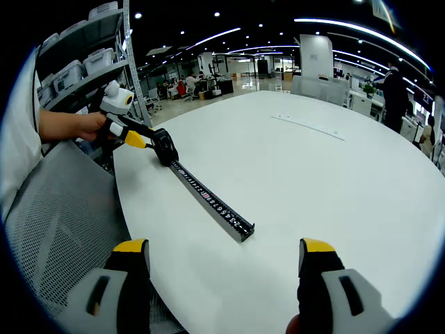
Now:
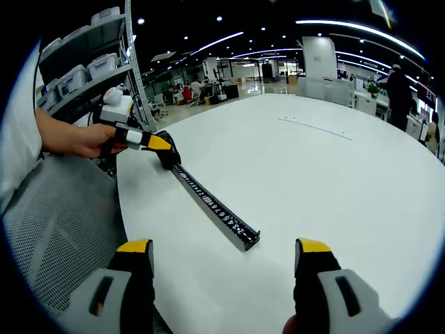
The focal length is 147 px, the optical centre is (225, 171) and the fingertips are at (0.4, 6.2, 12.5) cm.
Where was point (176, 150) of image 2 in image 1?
[174, 147]
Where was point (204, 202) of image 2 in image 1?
[203, 198]
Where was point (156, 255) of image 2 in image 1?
[151, 254]
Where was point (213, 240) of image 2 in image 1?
[212, 233]
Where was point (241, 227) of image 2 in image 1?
[237, 221]
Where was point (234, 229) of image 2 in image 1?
[231, 223]
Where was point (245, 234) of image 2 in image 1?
[241, 226]
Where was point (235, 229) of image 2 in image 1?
[232, 222]
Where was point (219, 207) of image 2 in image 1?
[217, 202]
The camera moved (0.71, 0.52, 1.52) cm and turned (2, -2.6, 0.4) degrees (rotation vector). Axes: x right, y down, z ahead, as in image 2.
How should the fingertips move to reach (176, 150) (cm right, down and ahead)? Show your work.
Same point in image 1: (174, 147)
Lens distortion: small
With the camera's turn undone = (174, 147) rotated by (-2, 2.6, -0.4) degrees = (181, 153)
Shift in x = 181 − 176 = 5 px, too small to triangulate
Estimated depth ≈ 33.5 cm
Right of the camera ≈ -11.8 cm
Down from the camera ≈ -5.1 cm
Offset = (right, down, depth) − fingertips = (-11.8, -5.1, 33.5) − (0.4, 6.2, 12.5) = (-12.2, -11.3, 21.0) cm
Between the fingers? no
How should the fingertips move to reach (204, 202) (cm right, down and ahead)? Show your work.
Same point in image 1: (203, 198)
Lens distortion: small
With the camera's turn undone = (203, 198) rotated by (-2, 2.6, -0.4) degrees = (210, 203)
Shift in x = 210 − 204 = 6 px, too small to triangulate
Estimated depth ≈ 22.3 cm
Right of the camera = (x − centre x) × depth / focal length = (204 − 225) × 22.3 / 147 = -3.2 cm
Down from the camera = (y − centre y) × depth / focal length = (202 − 171) × 22.3 / 147 = 4.7 cm
Offset = (right, down, depth) − fingertips = (-3.2, 4.7, 22.3) − (0.4, 6.2, 12.5) = (-3.6, -1.5, 9.8) cm
Between the fingers? no
